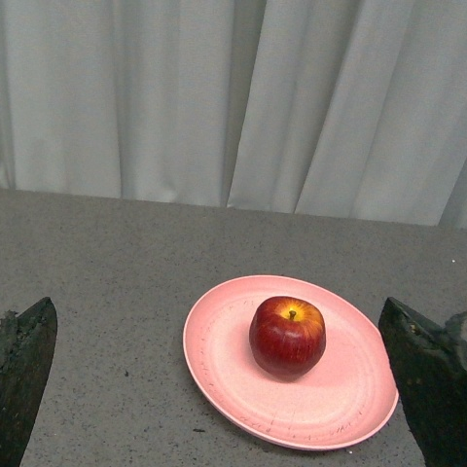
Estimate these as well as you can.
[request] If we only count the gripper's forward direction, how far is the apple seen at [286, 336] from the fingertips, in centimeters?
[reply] 19.5
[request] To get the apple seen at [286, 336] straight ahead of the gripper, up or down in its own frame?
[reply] down
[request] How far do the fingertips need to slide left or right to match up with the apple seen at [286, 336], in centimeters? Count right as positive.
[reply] 9.3
